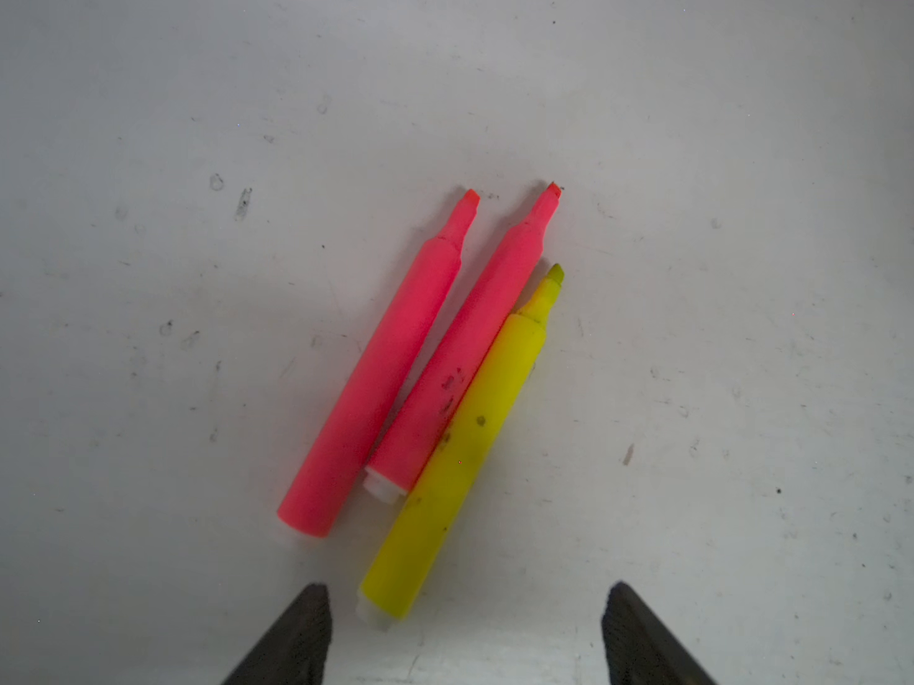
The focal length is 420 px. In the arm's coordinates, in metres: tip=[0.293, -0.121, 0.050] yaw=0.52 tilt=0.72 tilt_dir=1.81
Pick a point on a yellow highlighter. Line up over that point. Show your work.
Yellow highlighter: pixel (389, 588)
Where the gripper would land: (436, 573)
Error right in the image ≈ -0.014 m
Error up in the image ≈ -0.002 m
Image right, in the arm's axes = (cos(yaw), sin(yaw)) = (cos(0.52), sin(0.52)) = (0.868, 0.497)
Image up, in the arm's axes = (-sin(yaw), cos(yaw)) = (-0.497, 0.868)
Move = error right · image right + error up · image up = -0.014 · (0.868, 0.497) + (-0.002) · (-0.497, 0.868) = (-0.011, -0.009) m
New position = tip + move = (0.293, -0.121) + (-0.011, -0.009) = (0.282, -0.130) m
Distance to move = √((-0.011)² + (-0.009)²) = 0.014 m
Lined up to begin with (within 0.02 m)? 0.014 < 0.02, so yes
